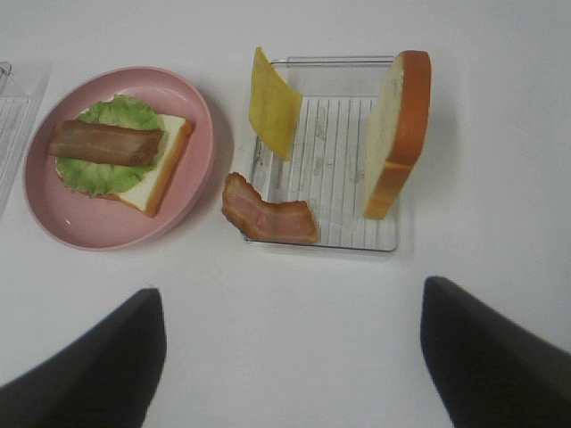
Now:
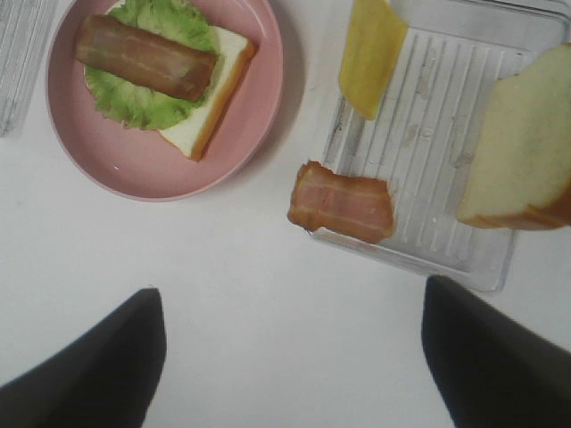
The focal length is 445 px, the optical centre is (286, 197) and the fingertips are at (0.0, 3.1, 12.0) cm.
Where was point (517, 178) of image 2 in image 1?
[379, 153]
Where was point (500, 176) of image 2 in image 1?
[373, 162]
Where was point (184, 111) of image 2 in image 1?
[138, 175]
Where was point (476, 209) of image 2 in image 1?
[368, 196]
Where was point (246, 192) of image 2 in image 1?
[195, 234]
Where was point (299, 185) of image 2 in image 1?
[227, 189]
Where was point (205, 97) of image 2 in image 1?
[155, 163]
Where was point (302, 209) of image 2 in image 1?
[234, 211]
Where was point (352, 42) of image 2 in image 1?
[257, 99]
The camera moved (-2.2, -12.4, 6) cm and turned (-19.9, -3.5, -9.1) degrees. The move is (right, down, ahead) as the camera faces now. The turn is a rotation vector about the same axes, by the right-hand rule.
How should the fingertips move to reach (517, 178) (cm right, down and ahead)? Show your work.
Same point in image 1: (379, 153)
Lens distortion: small
Without the rotation = (379, 153) rotated by (19.9, 3.5, 9.1) degrees = (438, 3)
Parallax in y = 3 - 178 = -175 px
Pixels from centre = 3 - 197 = -194 px
Depth = (focal length · move down - pixels from centre · move ahead) / parallax = (445 · (-12.4) - (-194) · 6) / (-175) = (-5518 - (-1164)) / (-175) = -4354 / (-175) = 24.9 cm
Right of the camera = (x - centre x) · depth / focal length = (517 - 286) · 24.9 / 445 = 12.9 cm
Down from the camera = (y - centre y) · depth / focal length = (178 - 197) · 24.9 / 445 = -1.1 cm
From the fingertips = (right, down, depth) - fingertips = (12.9, -1.1, 24.9) - (0.0, 3.1, 12.0) = (12.9, -4.2, 12.9) cm
If I closed now, would that point be between the fingertips? no
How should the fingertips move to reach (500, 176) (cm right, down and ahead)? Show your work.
Same point in image 1: (373, 162)
Lens distortion: small
Without the rotation = (373, 162) rotated by (19.9, 3.5, 9.1) degrees = (429, 13)
Parallax in y = 13 - 176 = -163 px
Pixels from centre = 13 - 197 = -184 px
Depth = (focal length · move down - pixels from centre · move ahead) / parallax = (445 · (-12.4) - (-184) · 6) / (-163) = (-5518 - (-1104)) / (-163) = -4414 / (-163) = 27.1 cm
Right of the camera = (x - centre x) · depth / focal length = (500 - 286) · 27.1 / 445 = 13.0 cm
Down from the camera = (y - centre y) · depth / focal length = (176 - 197) · 27.1 / 445 = -1.3 cm
From the fingertips = (right, down, depth) - fingertips = (13.0, -1.3, 27.1) - (0.0, 3.1, 12.0) = (13.0, -4.4, 15.1) cm
If I closed now, would that point be between the fingertips? no
